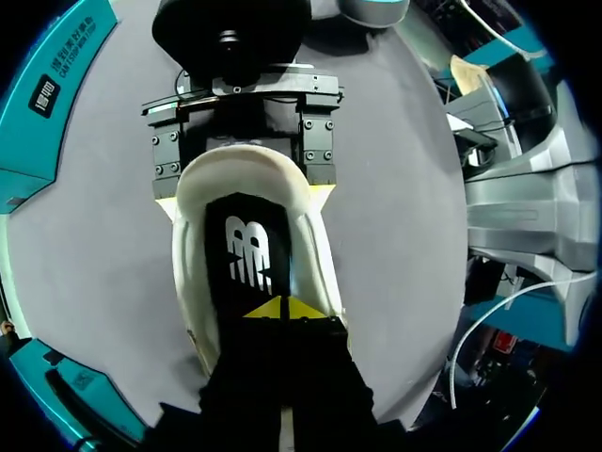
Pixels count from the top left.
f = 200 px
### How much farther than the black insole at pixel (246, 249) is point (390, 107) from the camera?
7.4 cm

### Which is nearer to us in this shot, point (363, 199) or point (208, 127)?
Point (208, 127)

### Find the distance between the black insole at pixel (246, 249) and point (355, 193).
12.4 cm

